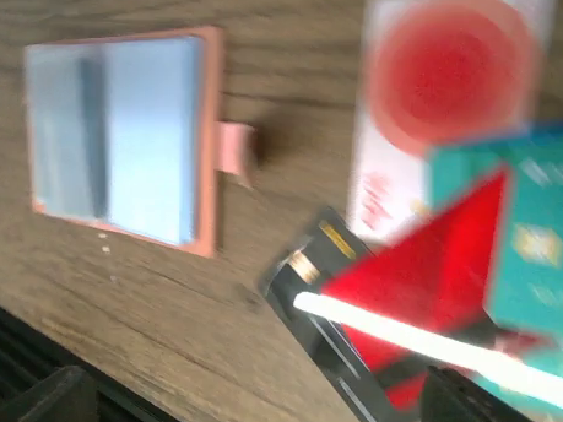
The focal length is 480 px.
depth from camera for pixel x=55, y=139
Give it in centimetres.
27.0 cm.
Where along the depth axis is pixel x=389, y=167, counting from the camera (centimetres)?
17.6 cm.
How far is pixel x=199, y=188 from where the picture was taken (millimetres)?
222 mm.
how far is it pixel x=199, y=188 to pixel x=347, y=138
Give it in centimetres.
7.6 cm.
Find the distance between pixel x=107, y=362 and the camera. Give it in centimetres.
29.3 cm.
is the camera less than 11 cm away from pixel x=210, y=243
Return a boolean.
False
